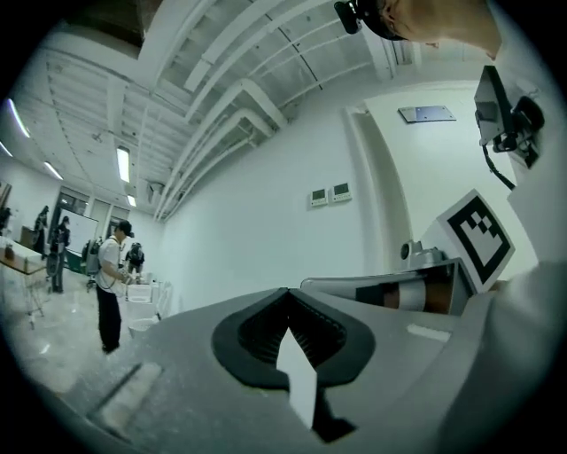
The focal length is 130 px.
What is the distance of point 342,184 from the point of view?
1.840 ft

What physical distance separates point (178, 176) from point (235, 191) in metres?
1.399

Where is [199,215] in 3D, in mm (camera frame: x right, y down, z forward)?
(-1067, -95, 1496)

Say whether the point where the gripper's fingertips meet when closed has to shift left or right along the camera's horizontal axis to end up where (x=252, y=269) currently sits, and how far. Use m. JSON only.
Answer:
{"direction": "left", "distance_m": 0.206}

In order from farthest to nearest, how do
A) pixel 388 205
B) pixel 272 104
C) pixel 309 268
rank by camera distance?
pixel 272 104
pixel 309 268
pixel 388 205

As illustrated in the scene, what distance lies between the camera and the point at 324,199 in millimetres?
596

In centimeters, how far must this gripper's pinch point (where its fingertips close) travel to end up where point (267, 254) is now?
62.9

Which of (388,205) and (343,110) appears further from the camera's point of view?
(343,110)

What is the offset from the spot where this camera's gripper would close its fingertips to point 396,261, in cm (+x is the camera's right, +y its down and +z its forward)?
(36.9, 7.5, 25.9)

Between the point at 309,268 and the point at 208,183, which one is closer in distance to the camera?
the point at 309,268

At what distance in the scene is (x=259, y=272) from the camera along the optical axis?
71.8cm

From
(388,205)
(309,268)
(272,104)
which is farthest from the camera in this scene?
(272,104)

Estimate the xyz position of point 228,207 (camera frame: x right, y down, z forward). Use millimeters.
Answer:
(-501, -144, 1108)

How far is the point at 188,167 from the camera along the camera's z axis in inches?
57.77

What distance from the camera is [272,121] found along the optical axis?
3.130ft

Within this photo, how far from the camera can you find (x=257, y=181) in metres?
0.952

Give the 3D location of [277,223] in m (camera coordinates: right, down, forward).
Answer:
(-0.042, 0.002, 0.729)

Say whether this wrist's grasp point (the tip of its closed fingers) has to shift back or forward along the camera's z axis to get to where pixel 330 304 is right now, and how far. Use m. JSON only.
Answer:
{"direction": "back", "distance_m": 0.035}

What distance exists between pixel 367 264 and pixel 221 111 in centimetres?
130.9

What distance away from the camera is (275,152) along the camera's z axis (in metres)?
0.916

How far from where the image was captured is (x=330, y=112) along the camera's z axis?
711mm

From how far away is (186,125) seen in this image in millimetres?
1140

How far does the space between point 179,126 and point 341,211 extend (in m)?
1.955

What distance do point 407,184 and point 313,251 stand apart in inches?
17.60

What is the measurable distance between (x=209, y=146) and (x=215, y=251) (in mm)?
1023

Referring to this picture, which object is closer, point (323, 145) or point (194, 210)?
point (323, 145)

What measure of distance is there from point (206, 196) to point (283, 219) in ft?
4.238
